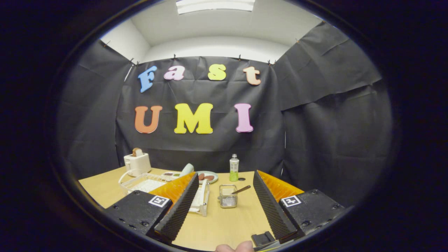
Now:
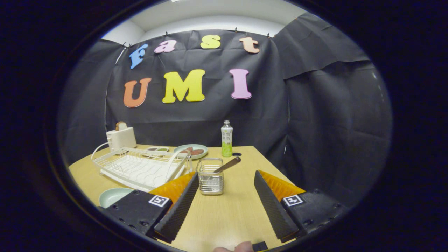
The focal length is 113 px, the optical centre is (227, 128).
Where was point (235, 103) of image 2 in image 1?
[239, 136]
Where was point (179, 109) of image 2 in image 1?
[189, 140]
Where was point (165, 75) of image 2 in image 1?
[176, 106]
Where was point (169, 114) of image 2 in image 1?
[180, 144]
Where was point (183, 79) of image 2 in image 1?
[193, 112]
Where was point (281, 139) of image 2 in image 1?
[278, 164]
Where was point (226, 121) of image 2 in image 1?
[234, 155]
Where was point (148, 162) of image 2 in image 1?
hidden
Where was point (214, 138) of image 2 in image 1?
[221, 165]
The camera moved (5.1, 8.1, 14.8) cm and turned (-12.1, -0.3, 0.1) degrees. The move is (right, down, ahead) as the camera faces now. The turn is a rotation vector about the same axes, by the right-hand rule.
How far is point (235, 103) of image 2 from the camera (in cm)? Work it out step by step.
In image 1: (239, 136)
Lens distortion: too large to triangulate
Depth by eye ~ 85.1 cm
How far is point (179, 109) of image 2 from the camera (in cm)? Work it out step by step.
In image 1: (189, 140)
Lens distortion: too large to triangulate
Depth by eye ~ 80.1 cm
